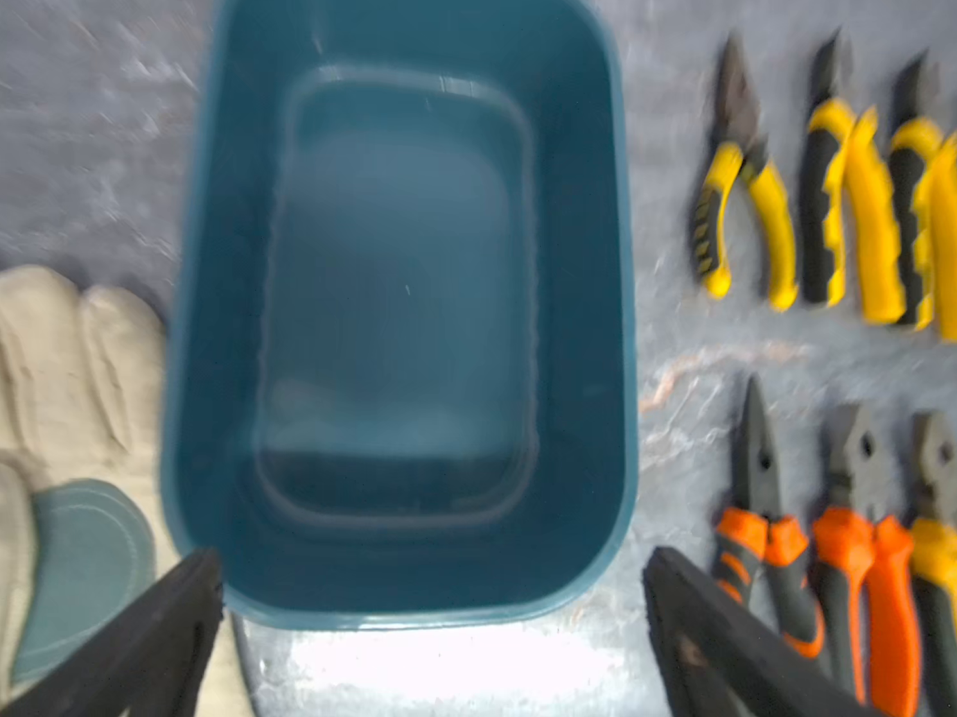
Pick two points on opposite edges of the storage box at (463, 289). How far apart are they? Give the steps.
Real span ≈ 16.6 cm
Edges: (178, 289), (632, 289)
Apparent span = 632 - 178 = 454 px
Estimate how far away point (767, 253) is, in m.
0.260
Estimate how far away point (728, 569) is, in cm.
22.0
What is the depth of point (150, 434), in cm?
18.6
